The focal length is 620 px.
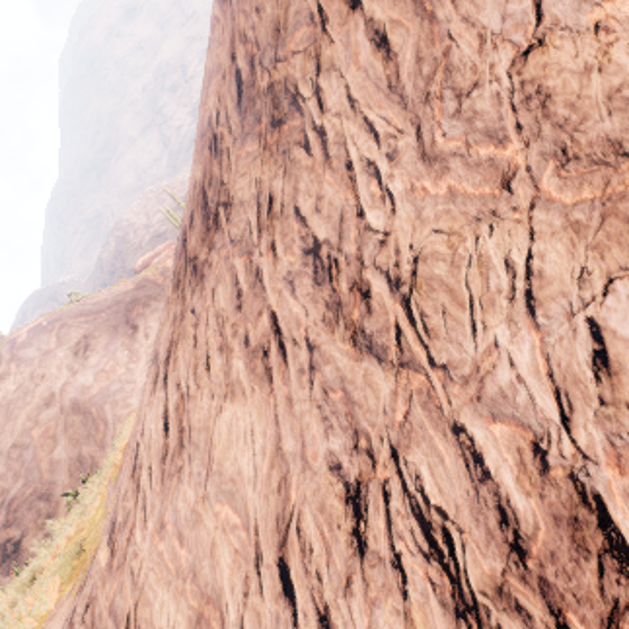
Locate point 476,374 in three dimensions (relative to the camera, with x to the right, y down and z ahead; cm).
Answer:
(78, 28, 295)

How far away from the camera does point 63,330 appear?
29.3 meters

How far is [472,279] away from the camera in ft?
10.1

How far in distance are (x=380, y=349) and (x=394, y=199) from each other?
0.90m

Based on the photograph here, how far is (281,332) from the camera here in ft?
15.6

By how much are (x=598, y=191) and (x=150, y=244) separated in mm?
67386

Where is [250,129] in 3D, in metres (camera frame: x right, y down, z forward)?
(-0.62, -1.86, 6.14)

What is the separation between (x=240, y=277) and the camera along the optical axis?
568 cm

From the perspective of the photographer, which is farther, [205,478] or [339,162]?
[205,478]

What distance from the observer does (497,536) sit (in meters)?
2.71

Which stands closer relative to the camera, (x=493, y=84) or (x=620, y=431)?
(x=620, y=431)

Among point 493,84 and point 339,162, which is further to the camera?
point 339,162

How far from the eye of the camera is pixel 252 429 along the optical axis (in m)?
4.92

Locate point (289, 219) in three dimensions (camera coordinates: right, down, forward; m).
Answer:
(-0.19, -0.77, 4.93)

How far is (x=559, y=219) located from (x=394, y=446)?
1494 mm

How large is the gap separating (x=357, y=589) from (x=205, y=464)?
2.39 m

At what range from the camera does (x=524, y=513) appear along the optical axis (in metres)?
2.63

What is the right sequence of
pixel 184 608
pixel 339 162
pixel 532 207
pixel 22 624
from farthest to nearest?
pixel 22 624 → pixel 184 608 → pixel 339 162 → pixel 532 207

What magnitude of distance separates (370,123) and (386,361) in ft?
5.19

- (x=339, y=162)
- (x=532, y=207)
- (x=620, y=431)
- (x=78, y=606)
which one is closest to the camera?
(x=620, y=431)

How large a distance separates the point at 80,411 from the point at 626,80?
82.7 ft

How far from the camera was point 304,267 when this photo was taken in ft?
14.9

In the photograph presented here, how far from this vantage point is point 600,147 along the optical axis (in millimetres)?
2499
